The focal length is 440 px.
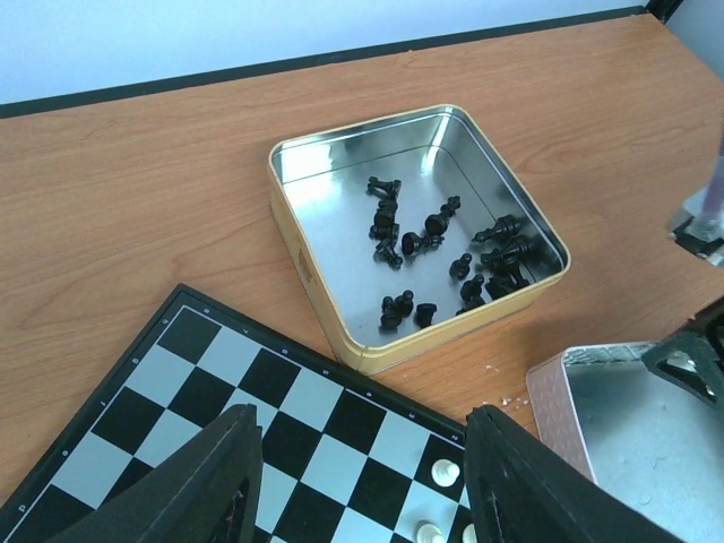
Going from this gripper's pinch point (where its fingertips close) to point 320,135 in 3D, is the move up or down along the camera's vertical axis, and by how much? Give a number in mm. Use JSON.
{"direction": "up", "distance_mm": 145}

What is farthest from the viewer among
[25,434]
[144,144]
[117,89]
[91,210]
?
[117,89]

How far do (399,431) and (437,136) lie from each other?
0.871 ft

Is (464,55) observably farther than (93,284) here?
Yes

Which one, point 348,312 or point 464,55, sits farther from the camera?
point 464,55

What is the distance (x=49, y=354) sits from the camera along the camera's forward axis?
0.990ft

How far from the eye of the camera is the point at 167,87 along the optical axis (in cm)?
44.8

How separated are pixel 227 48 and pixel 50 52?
160 mm

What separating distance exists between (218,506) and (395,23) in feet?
1.820

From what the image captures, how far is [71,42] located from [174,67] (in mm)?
91

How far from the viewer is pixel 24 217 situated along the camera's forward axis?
348mm

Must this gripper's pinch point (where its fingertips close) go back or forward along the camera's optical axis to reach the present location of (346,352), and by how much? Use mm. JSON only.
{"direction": "forward", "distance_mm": 197}

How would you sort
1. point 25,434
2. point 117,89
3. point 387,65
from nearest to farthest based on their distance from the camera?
point 25,434 < point 117,89 < point 387,65

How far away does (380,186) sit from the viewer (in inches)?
15.37

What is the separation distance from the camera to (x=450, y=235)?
38.6 centimetres

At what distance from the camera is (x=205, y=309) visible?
314 mm

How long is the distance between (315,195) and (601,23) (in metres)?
0.493

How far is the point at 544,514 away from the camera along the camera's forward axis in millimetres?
63

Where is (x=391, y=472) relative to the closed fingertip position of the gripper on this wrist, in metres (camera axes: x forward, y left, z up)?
(0.183, -0.020, -0.091)

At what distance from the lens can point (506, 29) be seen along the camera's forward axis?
0.574 meters

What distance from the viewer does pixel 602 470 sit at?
306 mm

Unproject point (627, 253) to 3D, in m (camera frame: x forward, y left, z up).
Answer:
(0.406, -0.249, 0.017)

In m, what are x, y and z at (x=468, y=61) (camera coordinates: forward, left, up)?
(0.513, -0.129, 0.246)

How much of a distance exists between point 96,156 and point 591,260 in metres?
0.449

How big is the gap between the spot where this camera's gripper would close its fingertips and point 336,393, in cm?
20.8

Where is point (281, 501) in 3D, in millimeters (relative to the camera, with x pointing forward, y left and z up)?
(262, 46, -137)

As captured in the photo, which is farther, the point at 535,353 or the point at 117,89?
the point at 117,89
